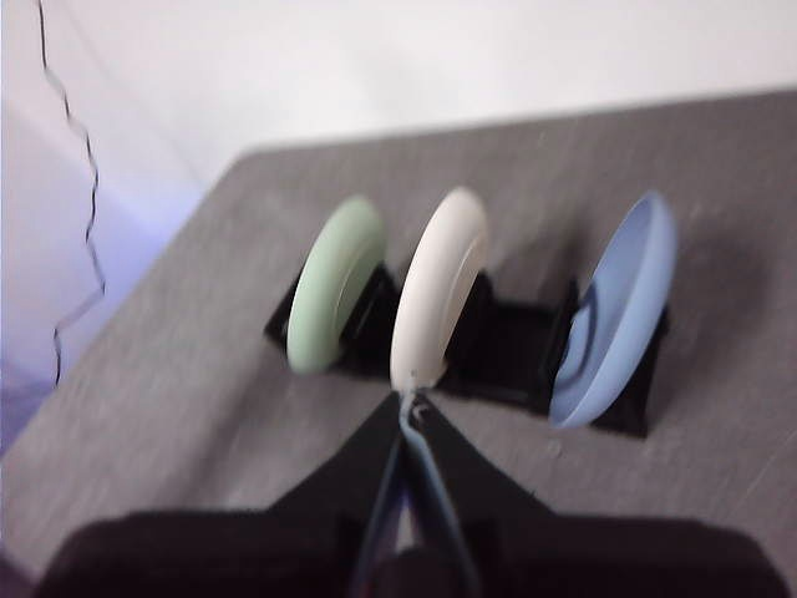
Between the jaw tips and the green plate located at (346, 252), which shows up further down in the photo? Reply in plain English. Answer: The jaw tips are further down in the photo.
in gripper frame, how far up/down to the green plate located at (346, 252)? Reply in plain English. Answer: In gripper coordinates, the vertical correction needed to align with the green plate located at (346, 252) is 7.9 centimetres down.
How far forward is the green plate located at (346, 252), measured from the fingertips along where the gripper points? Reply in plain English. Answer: The green plate located at (346, 252) lies ahead of the gripper tips, along the gripper axis, by 39.1 centimetres.
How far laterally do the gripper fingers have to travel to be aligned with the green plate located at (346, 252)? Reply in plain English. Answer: The left/right displacement of the green plate located at (346, 252) relative to the tool tip is 5.7 centimetres left.
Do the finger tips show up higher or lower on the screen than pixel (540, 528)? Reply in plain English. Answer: The finger tips are higher in the picture.
